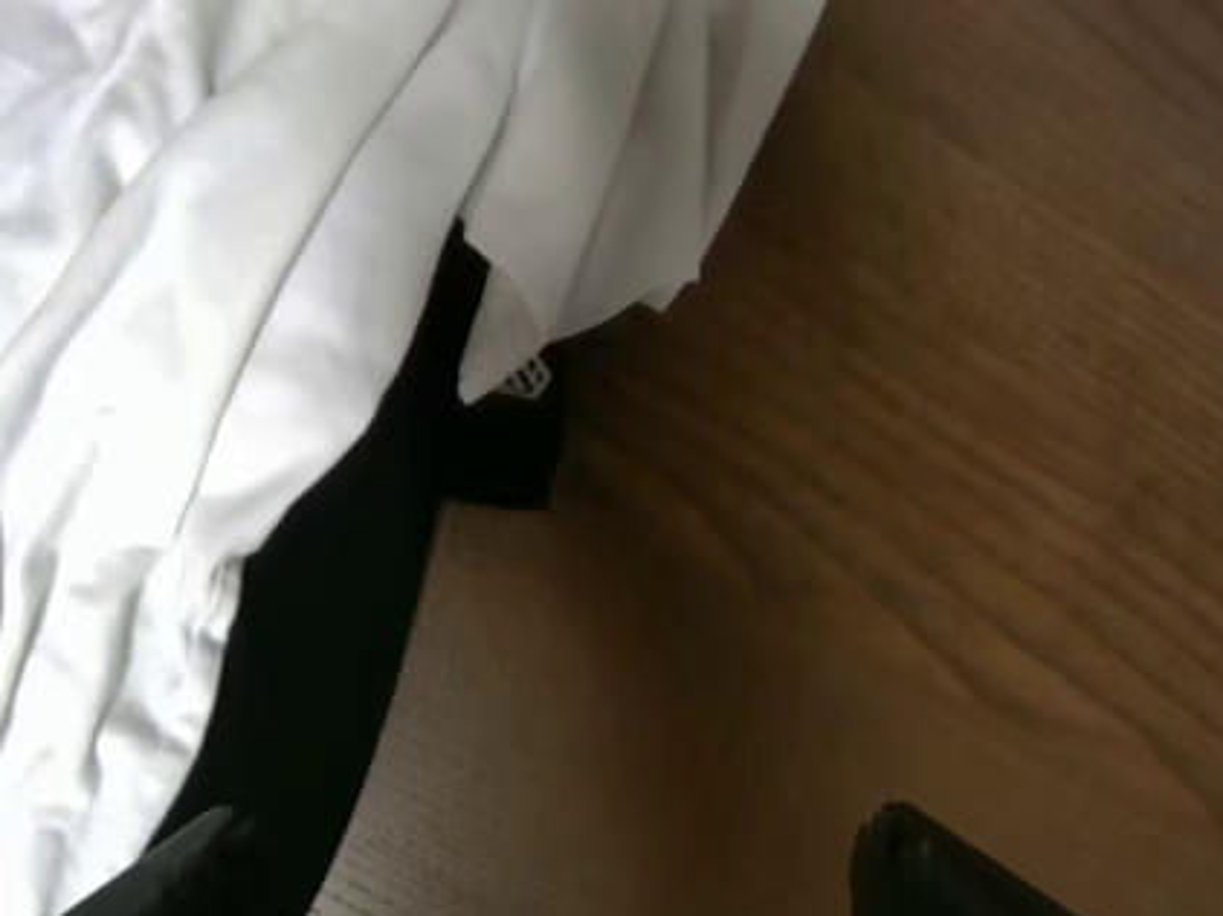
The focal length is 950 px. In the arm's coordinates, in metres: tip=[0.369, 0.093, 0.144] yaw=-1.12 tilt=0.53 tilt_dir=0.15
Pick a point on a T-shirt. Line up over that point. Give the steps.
T-shirt: pixel (10, 381)
Spot straight below the gripper: (457, 675)
Gap right in the image ≈ -0.099 m
Gap up in the image ≈ 0.067 m
Image right, in the arm's axes = (cos(yaw), sin(yaw)) = (cos(-1.12), sin(-1.12)) = (0.436, -0.900)
Image up, in the arm's axes = (-sin(yaw), cos(yaw)) = (0.900, 0.436)
Move = gap right × image right + gap up × image up = -0.099 × (0.436, -0.900) + 0.067 × (0.900, 0.436) = (0.017, 0.118) m
New position = tip + move = (0.369, 0.093) + (0.017, 0.118) = (0.386, 0.211) m
Distance to move = √(0.017² + 0.118²) = 0.119 m
Lined up to begin with (within 0.02 m)? 0.119 ≥ 0.02, so no
